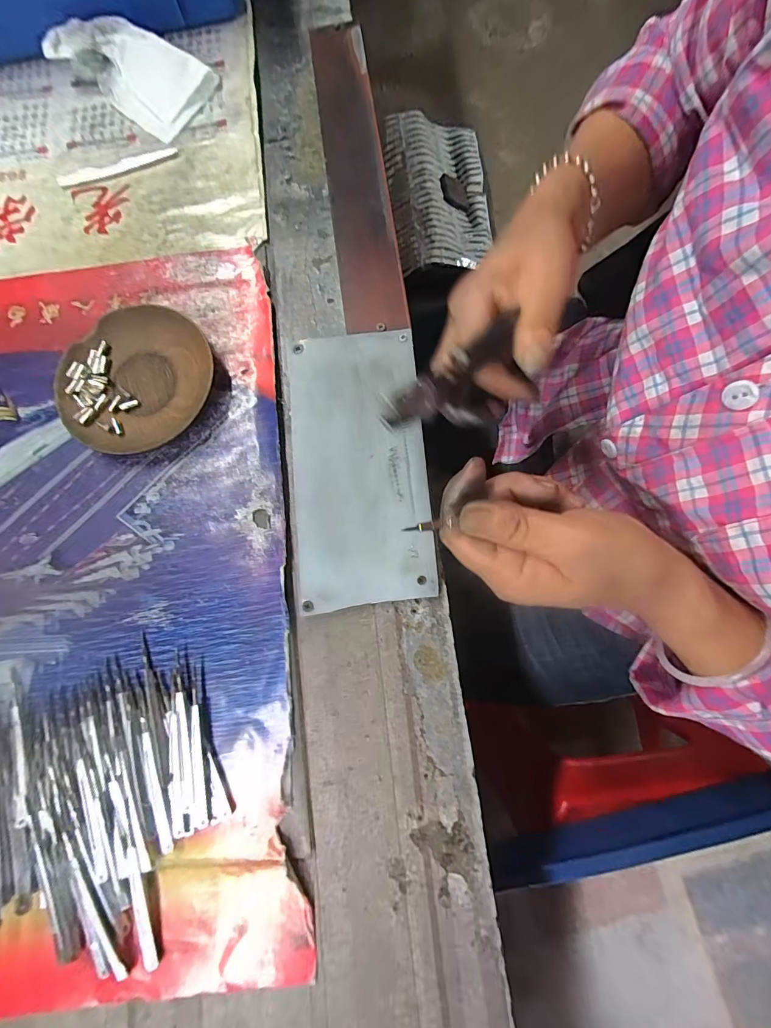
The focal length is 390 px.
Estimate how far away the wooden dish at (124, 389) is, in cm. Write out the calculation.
Edges: (54, 379), (213, 379)
Physical span ~ 12.0 cm
Span in the image = 213 - 54 = 159 px
Distance = focal length * physical span / span in the image = 390 * 12.0 / 159 = 29.4 cm
